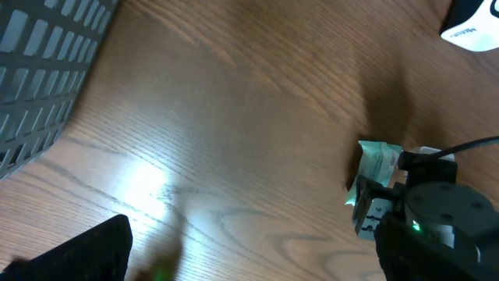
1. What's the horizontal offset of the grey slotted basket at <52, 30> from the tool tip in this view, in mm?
left by 151 mm
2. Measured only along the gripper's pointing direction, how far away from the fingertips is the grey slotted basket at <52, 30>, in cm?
13.8 cm
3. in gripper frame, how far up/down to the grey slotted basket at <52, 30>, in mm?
up by 64 mm
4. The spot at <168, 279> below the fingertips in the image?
yes
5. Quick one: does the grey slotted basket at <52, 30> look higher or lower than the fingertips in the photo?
higher
